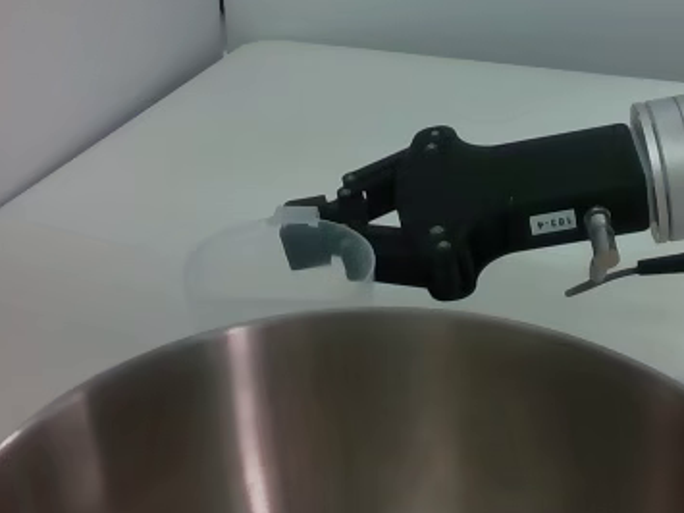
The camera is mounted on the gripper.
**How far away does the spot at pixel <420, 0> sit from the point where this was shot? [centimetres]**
85.7

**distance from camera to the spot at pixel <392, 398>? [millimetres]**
378

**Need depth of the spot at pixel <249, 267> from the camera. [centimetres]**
58.3

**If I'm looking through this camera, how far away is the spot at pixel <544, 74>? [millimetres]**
809

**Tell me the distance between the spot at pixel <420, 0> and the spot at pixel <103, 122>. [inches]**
10.2

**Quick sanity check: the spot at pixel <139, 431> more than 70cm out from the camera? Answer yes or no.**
no

